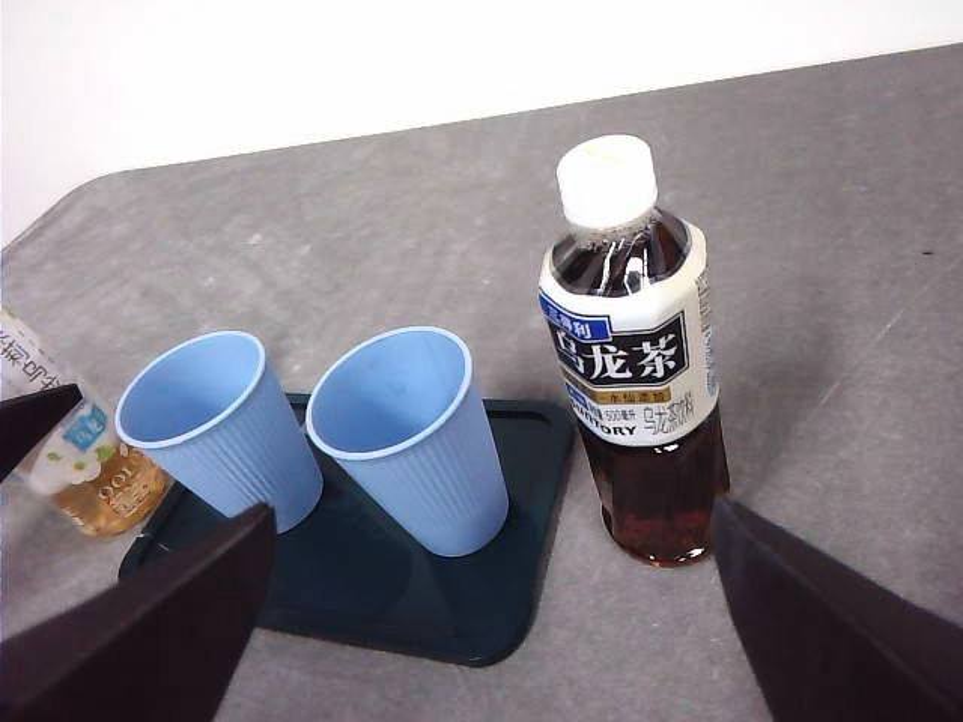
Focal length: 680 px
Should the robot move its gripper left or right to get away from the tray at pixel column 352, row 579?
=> Right
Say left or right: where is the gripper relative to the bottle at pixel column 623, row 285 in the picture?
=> Left
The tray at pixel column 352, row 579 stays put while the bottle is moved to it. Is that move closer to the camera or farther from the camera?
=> Farther
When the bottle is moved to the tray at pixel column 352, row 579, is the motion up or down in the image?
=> Down
